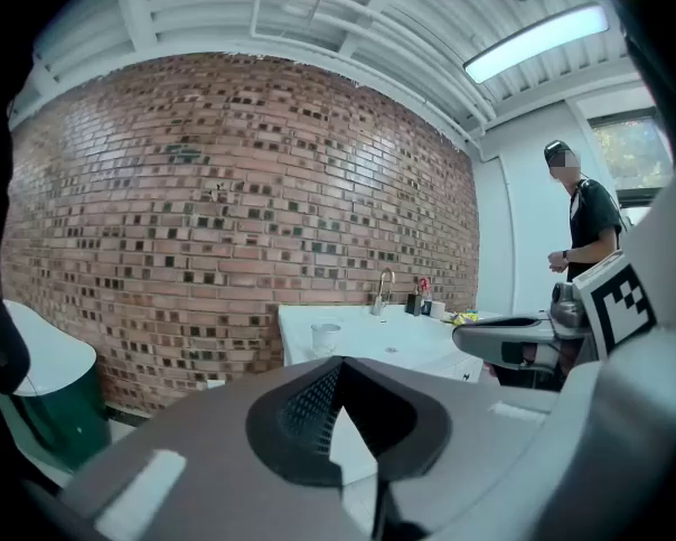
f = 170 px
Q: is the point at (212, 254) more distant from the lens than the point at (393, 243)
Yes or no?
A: No.
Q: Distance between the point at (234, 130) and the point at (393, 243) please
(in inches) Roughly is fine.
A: 43 in.
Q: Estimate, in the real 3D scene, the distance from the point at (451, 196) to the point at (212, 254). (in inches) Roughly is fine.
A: 71 in.
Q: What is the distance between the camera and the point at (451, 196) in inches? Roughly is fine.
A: 51 in.
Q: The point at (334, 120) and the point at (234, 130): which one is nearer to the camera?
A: The point at (234, 130).
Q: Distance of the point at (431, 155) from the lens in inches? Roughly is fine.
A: 47 in.
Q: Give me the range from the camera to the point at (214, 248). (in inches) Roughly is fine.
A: 25 in.
